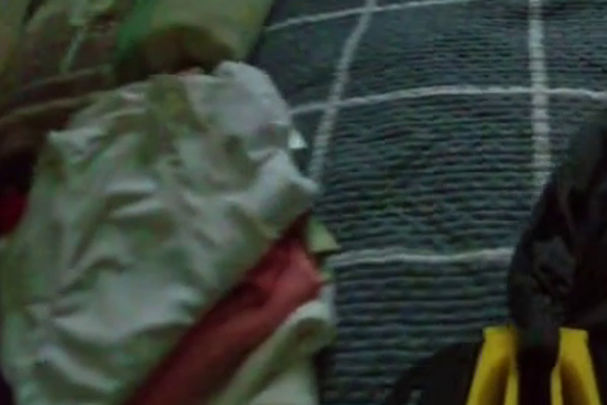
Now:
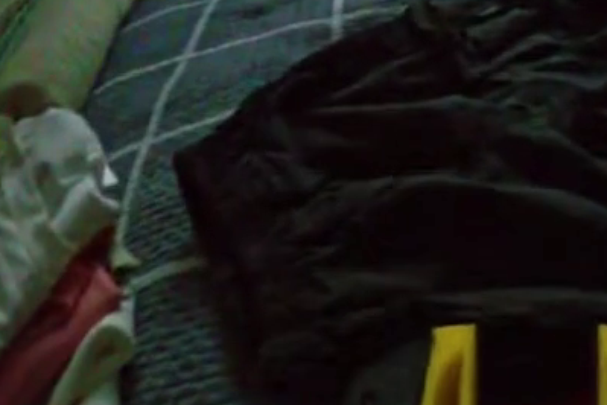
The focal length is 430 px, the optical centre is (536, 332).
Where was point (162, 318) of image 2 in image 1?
[360, 305]
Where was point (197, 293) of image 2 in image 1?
[400, 285]
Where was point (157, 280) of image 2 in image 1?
[354, 265]
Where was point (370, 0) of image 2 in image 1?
out of view
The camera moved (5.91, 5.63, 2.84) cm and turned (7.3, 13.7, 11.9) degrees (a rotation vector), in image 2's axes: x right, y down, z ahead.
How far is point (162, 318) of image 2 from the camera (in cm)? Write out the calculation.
In image 1: (360, 305)
Lens distortion: too large to triangulate
Depth by eye ~ 21.3 cm
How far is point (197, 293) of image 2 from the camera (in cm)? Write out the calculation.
In image 1: (400, 285)
Lens distortion: too large to triangulate
Depth by eye ~ 22.5 cm
